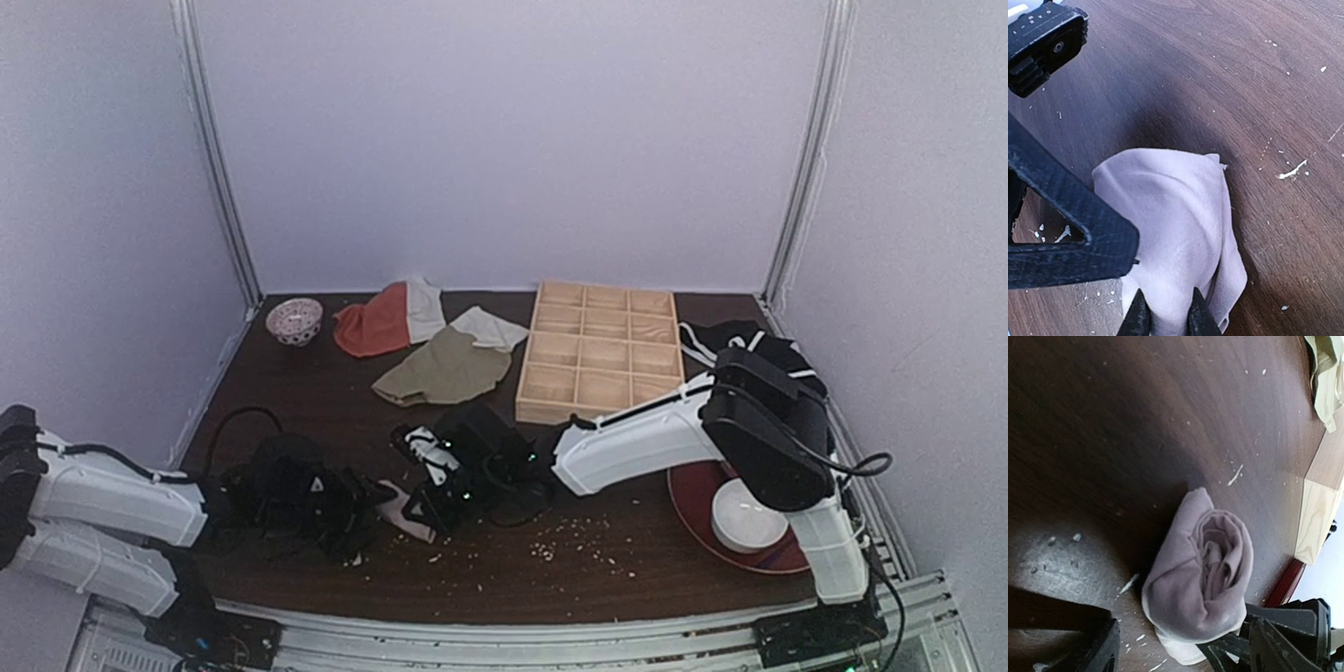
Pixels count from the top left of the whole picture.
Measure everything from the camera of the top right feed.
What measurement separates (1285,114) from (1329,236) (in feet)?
0.206

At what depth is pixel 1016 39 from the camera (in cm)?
8.8

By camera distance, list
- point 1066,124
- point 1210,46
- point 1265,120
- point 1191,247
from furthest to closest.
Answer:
point 1066,124 > point 1210,46 > point 1265,120 > point 1191,247

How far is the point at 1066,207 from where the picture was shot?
6.4 centimetres

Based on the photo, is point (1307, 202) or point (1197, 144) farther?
point (1197, 144)

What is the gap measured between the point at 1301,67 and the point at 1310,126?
38 mm

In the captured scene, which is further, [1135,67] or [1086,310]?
[1135,67]

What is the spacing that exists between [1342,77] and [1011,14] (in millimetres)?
180

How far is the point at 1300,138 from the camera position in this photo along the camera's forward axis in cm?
10.8

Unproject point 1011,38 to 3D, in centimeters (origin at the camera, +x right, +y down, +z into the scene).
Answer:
(-7.8, -6.2, 8.8)

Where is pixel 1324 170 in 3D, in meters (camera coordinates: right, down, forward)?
(0.069, 0.001, 0.099)

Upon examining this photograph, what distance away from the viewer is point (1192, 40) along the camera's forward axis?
15.5 cm

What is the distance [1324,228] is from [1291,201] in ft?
0.065

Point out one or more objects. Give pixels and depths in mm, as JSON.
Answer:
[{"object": "underwear", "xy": [1169, 226], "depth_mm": 87}]

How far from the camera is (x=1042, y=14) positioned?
3.78 inches

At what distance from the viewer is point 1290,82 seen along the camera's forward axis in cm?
11.8

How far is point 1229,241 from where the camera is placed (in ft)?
0.335

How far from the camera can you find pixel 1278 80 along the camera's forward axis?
0.399 feet
